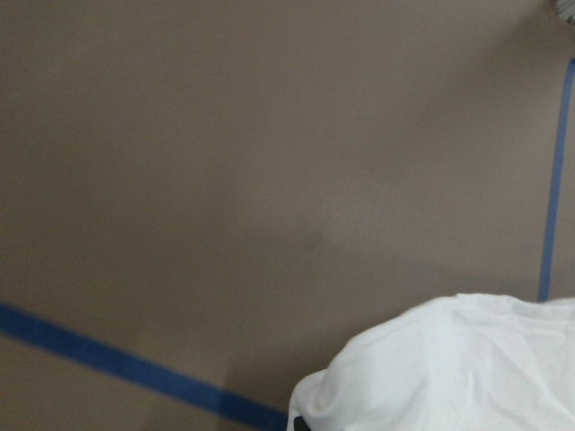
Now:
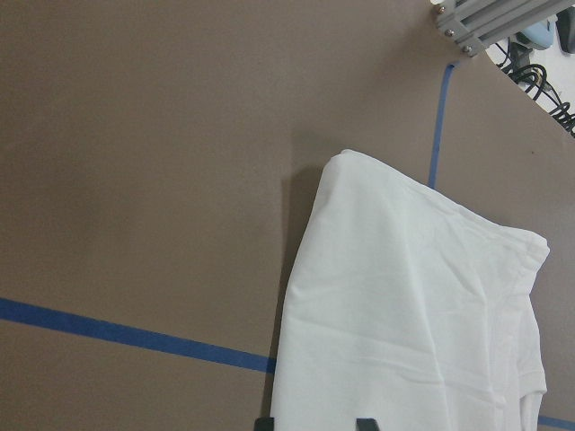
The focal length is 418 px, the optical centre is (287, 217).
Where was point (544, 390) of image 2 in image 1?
out of view
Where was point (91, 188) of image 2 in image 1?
[100, 157]
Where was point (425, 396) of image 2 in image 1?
out of view
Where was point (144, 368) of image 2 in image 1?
[137, 402]
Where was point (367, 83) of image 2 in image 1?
[464, 74]
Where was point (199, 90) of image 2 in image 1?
[251, 60]
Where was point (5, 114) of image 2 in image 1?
[11, 63]
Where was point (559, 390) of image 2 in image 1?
out of view
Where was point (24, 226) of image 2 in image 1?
[8, 194]
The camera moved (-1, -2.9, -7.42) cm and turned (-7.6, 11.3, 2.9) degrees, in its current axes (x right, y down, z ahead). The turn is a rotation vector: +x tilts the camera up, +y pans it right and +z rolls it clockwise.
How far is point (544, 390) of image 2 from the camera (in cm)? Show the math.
In image 1: out of view, so can't triangulate
Estimated depth ≈ 46.7 cm
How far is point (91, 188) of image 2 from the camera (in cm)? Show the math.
In image 1: (100, 157)
Lens distortion: small
With the camera's turn undone = (100, 157) rotated by (7.6, -11.3, -2.9) degrees = (-23, 101)
Disparity in x = -23 - 91 = -114 px
Pixels from centre = -23 - 287 = -310 px
Depth = (focal length × move right - pixels from centre × move ahead) / disparity = (418 × (-1) - (-310) × (-7.42)) / (-114) = (-418 - 2300.2) / (-114) = -2718.2 / (-114) = 23.8 cm
